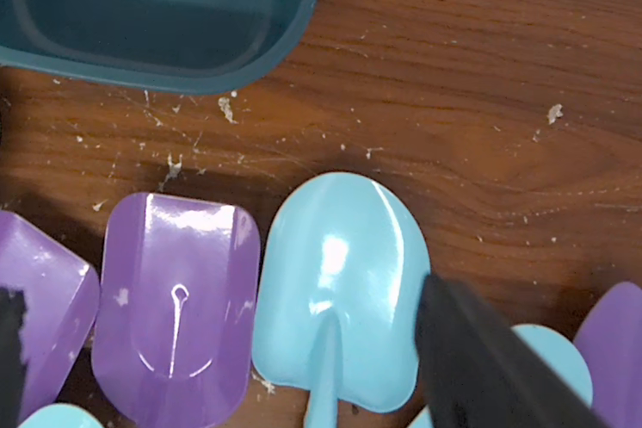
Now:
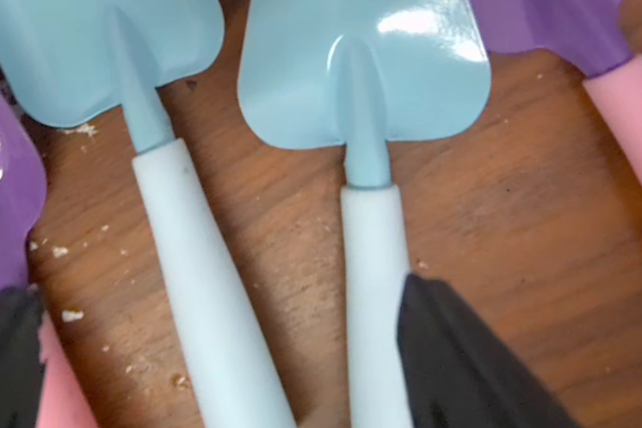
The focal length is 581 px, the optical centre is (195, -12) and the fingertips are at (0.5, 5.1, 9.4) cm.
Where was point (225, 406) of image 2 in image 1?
out of view
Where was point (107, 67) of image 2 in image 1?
[308, 355]
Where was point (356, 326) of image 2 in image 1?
out of view
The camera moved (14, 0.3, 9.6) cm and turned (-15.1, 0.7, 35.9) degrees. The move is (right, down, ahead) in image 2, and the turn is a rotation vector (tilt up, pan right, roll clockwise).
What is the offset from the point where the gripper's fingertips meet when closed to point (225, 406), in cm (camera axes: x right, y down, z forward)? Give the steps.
Same point in image 1: out of view, so can't triangulate
Depth ≈ 16.0 cm
Right of the camera ≈ 0.8 cm
Down from the camera ≈ 10.7 cm
From the fingertips = (right, down, depth) − fingertips = (0.8, 10.7, 16.0) − (0.5, 5.1, 9.4) = (0.3, 5.6, 6.6) cm
Between the fingers? no
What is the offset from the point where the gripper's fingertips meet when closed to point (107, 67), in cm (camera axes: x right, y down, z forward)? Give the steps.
Same point in image 1: (308, 355)
Lens distortion: small
With the camera's turn undone = (308, 355) rotated by (15.1, -0.7, -35.9) degrees = (421, 60)
Disparity in x = 421 − 107 = 314 px
Pixels from centre = 421 − 195 = 226 px
Depth = (focal length × move right − pixels from centre × move ahead) / disparity = (581 × 14 − 226 × 9.6) / 314 = (8134 − 2169.6) / 314 = 5964.4 / 314 = 19.0 cm
Right of the camera ≈ -2.9 cm
Down from the camera ≈ 2.4 cm
From the fingertips = (right, down, depth) − fingertips = (-2.9, 2.4, 19.0) − (0.5, 5.1, 9.4) = (-3.4, -2.7, 9.6) cm
Between the fingers? no
